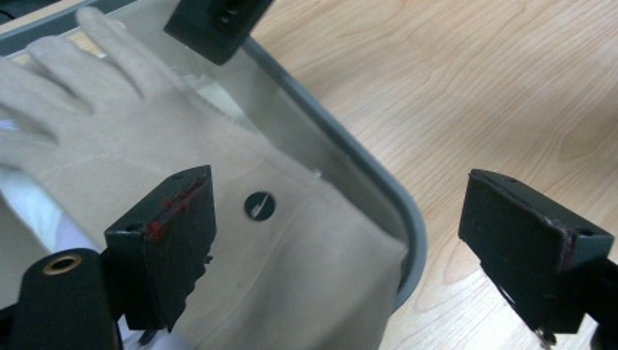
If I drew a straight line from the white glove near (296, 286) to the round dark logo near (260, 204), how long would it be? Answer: 4.2 centimeters
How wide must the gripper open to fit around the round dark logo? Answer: 1.3 centimeters
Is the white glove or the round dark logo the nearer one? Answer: The white glove
